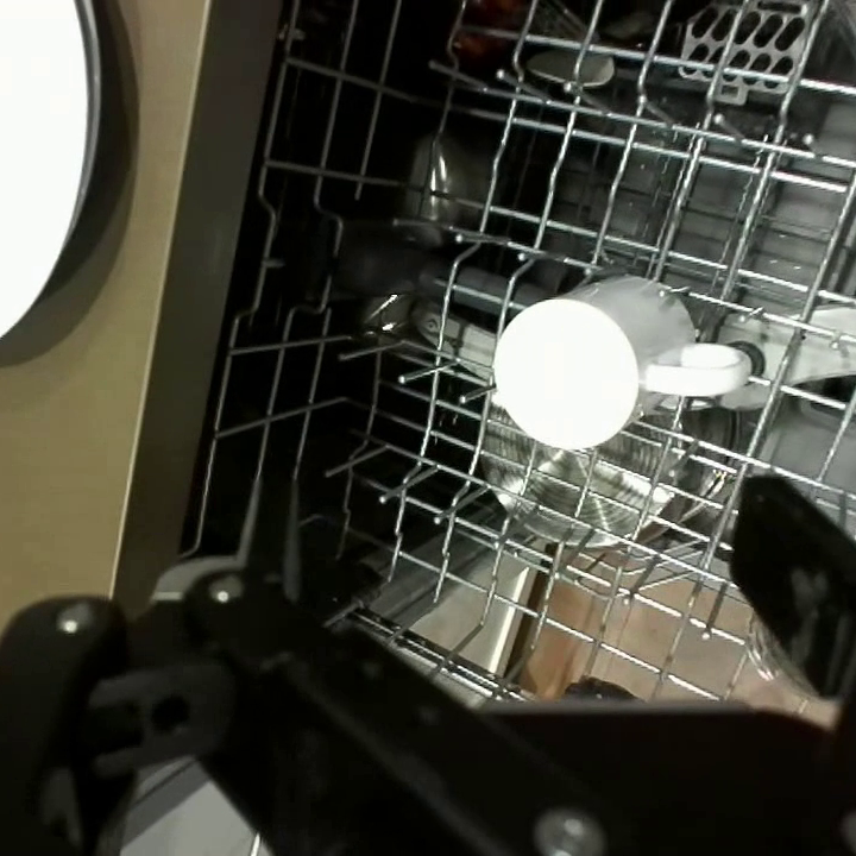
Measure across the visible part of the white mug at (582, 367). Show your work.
Actual size ≈ 12.2 cm
Opposite edges: (496, 402), (693, 323)
Size in pixels = √((693 - 496)² + (402 - 323)²) = 212 px
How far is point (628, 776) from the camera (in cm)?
8.6
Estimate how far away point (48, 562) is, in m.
0.394
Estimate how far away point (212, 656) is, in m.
0.108
